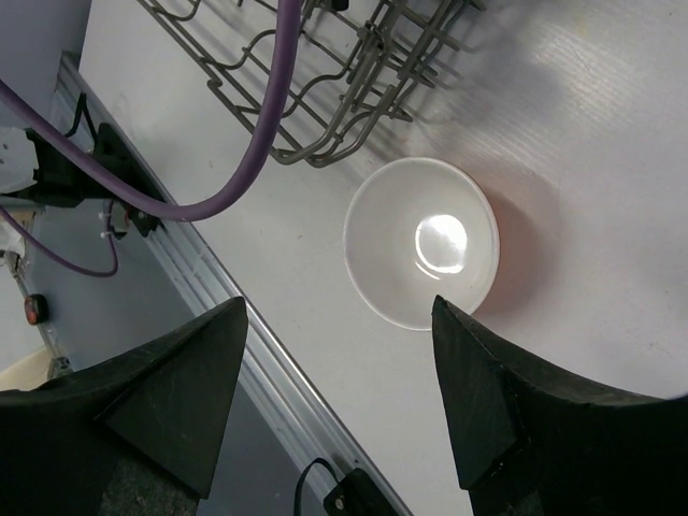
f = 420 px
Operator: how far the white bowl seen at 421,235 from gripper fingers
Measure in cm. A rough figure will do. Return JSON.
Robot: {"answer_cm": 20}
